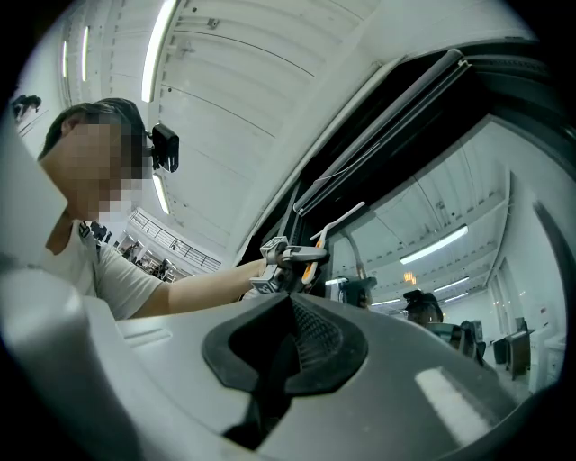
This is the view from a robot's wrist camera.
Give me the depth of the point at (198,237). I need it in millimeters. 3621 mm
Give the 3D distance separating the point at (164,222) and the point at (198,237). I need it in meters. 1.51 m
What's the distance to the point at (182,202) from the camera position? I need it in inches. 99 in
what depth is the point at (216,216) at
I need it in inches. 102 in
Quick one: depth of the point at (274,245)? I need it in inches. 14 in
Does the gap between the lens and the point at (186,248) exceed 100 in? yep
